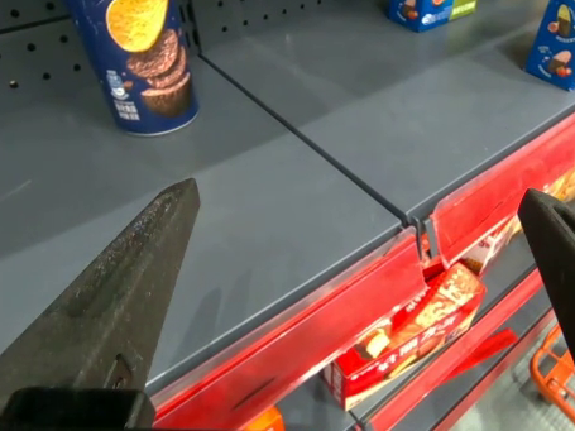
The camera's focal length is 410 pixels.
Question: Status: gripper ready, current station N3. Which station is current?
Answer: N3

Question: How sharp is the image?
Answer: Somewhat soft, but clear enough

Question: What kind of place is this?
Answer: It looks like a store aisle with grey metal shelves.

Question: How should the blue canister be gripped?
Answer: Grip it gently around its sides so it doesn't dent or tip over.

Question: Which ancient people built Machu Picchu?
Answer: The Inca

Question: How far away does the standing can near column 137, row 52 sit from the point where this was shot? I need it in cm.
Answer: about 26cm

